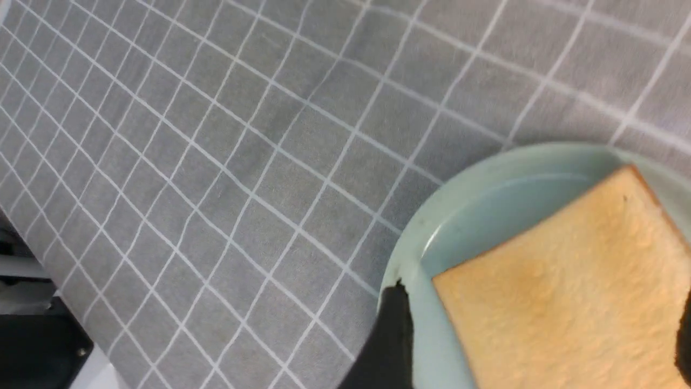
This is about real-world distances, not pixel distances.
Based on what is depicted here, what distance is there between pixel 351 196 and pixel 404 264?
0.065 meters

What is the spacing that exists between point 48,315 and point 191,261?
0.166 meters

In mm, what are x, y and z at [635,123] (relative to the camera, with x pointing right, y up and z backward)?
(147, 42, -259)

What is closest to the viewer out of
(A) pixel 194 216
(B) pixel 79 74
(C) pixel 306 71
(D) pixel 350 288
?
(D) pixel 350 288

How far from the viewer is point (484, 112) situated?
0.300m

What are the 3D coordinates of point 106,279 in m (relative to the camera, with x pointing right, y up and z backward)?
(-0.225, -0.069, -0.445)

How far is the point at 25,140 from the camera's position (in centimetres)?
56.6

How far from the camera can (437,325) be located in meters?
0.289

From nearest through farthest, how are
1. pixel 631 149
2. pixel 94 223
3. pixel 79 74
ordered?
pixel 631 149 < pixel 94 223 < pixel 79 74

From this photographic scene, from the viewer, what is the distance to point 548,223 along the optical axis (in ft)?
0.781

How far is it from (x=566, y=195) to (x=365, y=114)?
143mm

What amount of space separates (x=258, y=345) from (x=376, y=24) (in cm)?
24.4

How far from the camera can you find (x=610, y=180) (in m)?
0.229

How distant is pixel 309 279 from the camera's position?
342 millimetres

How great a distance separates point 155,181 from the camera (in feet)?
1.443

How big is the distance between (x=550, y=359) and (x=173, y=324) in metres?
0.290

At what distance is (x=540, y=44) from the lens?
288 mm

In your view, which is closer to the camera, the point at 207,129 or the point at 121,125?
the point at 207,129

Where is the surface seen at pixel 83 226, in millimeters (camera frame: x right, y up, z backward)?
(-264, -22, -478)

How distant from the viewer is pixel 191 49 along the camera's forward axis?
446mm

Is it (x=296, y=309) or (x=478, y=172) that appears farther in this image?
(x=296, y=309)

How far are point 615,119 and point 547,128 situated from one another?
0.034m
